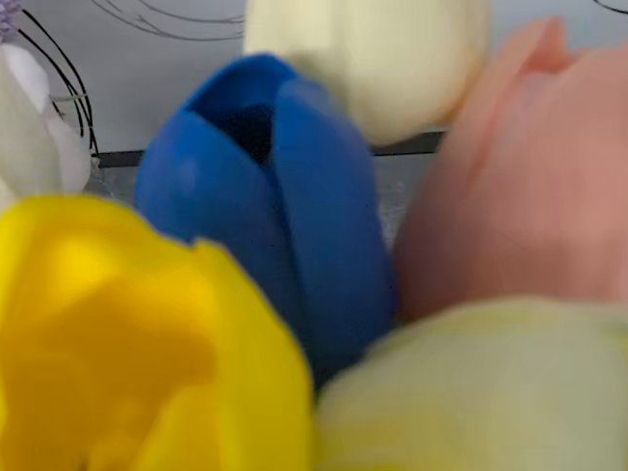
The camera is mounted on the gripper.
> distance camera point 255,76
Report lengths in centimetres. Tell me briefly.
Point 255,76 appears at a camera distance of 7.5 centimetres.
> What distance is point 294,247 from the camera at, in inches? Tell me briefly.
Point 294,247 lies at roughly 2.8 inches from the camera.
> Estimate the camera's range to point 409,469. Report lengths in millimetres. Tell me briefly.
The camera is separated from point 409,469 by 57 millimetres.
